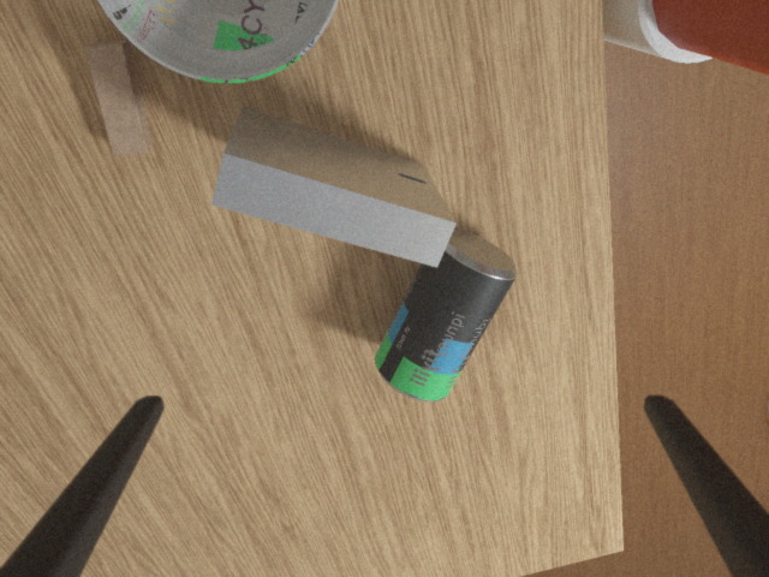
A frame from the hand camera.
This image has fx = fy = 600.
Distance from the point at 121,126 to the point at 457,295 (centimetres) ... 24.5
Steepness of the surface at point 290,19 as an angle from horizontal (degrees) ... 44
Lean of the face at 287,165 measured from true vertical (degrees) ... 0
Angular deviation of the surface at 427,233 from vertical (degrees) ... 90
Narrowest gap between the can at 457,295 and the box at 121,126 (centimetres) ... 20.1
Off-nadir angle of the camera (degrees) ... 30
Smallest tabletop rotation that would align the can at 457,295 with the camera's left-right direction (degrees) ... 67
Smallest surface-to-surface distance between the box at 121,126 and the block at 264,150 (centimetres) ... 5.3
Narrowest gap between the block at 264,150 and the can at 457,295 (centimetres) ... 2.2
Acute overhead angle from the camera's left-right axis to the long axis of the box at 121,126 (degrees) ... 88
